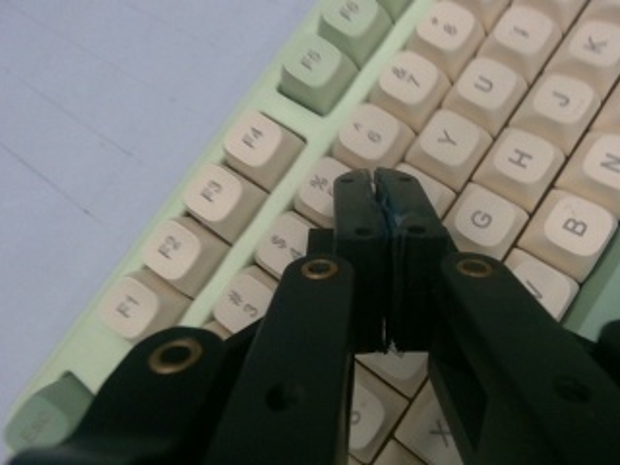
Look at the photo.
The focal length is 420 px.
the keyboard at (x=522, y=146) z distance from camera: 10.2 centimetres
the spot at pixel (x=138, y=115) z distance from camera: 19.2 centimetres
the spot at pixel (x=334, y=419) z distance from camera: 4.7 centimetres
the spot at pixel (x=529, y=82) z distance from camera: 11.0 centimetres
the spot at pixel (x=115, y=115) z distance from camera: 19.7 centimetres
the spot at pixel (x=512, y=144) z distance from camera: 10.3 centimetres
